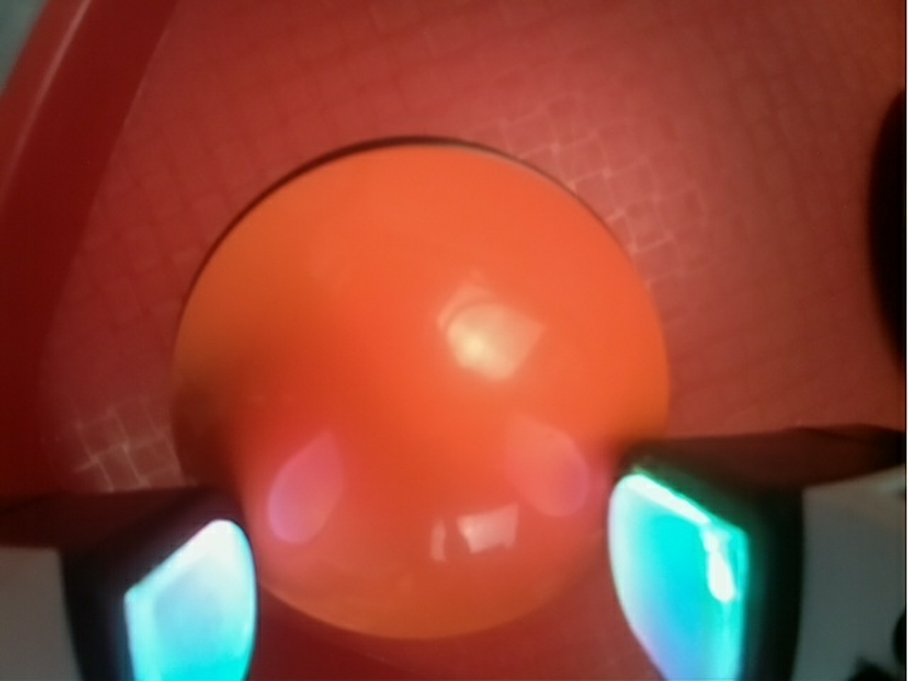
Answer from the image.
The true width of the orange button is 62 mm.
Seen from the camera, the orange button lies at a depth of 60 mm.
